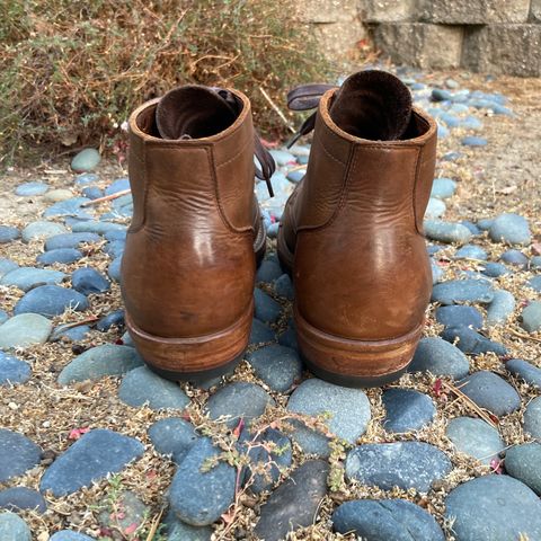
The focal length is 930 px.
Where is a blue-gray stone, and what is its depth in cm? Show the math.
Pixel: (398, 464)
Endpoints: (346, 463), (451, 467)
Span in the image = √((451 − 346)² + (467 − 463)²) = 105 px
Physical span ≈ 5.6 cm
Depth = focal length × physical span ÷ span in the image = 930 × 5.6 ÷ 105 = 49.6 cm
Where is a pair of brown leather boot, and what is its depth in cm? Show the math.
Pixel: (316, 229)
Endpoints: (124, 254), (424, 209)
Span in the image = √((424 − 124)² + (254 − 209)²) = 303 px
Physical span ≈ 16.9 cm
Depth = focal length × physical span ÷ span in the image = 930 × 16.9 ÷ 303 = 51.9 cm
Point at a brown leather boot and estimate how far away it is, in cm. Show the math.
Pixel: (360, 229)
Endpoints: (355, 384), (366, 71)
Span in the image = √((366 − 355)² + (384 − 71)²) = 313 px
Physical span ≈ 17.6 cm
Depth = focal length × physical span ÷ span in the image = 930 × 17.6 ÷ 313 = 52.3 cm
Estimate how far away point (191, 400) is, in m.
0.542
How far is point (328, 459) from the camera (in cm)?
50.7
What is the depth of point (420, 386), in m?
0.563
